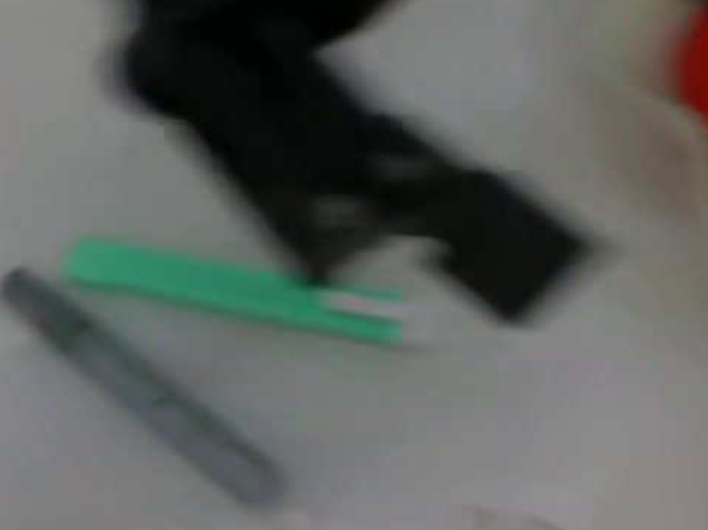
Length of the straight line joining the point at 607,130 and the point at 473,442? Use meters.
0.119
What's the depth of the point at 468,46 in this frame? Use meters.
0.329
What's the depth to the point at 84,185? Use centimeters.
30.8
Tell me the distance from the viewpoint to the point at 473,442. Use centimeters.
27.4
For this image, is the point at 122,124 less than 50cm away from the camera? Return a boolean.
True
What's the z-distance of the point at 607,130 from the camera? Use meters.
0.314
